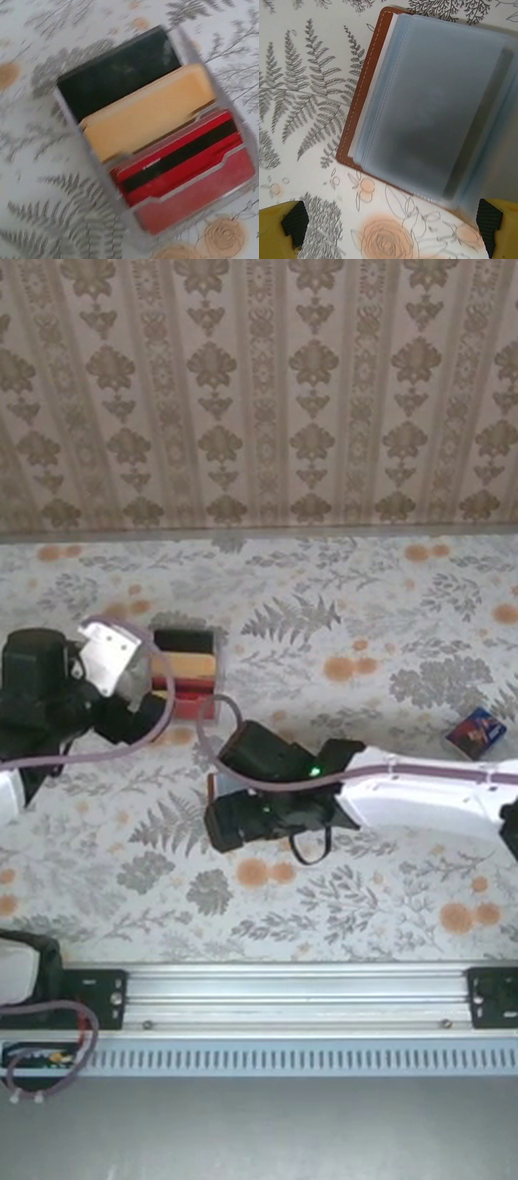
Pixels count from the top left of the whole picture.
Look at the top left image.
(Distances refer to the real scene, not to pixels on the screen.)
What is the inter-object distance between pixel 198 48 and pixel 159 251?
0.588 feet

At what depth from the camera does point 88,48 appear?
1.146 ft

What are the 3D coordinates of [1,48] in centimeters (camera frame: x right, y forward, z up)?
(-13.1, 37.3, 8.4)

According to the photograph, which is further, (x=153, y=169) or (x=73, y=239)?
(x=73, y=239)

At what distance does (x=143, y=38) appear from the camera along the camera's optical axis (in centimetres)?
24.8

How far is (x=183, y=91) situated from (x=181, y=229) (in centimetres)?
9.8

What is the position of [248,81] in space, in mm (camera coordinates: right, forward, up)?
(102, 298, 41)

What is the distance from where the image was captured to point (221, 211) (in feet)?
0.847

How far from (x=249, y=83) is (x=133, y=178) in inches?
5.39

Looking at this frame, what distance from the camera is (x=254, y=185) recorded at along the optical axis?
0.258m

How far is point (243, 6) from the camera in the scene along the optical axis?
1.097ft

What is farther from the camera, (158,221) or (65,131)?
(65,131)

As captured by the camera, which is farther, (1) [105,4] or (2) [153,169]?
(1) [105,4]

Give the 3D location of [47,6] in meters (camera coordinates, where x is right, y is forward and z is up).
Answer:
(-0.089, 0.387, 0.134)

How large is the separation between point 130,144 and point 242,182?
0.084 m

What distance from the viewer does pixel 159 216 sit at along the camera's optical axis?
0.240m

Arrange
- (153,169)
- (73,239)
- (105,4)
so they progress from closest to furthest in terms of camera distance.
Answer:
(153,169), (73,239), (105,4)

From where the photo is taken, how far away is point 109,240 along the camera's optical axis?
266mm

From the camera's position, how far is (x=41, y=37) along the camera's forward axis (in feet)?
1.209

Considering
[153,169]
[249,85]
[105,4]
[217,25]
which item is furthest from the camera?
[105,4]

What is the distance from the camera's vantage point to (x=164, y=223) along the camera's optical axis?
9.69 inches

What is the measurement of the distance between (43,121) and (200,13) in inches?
7.13

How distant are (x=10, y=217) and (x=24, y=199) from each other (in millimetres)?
16
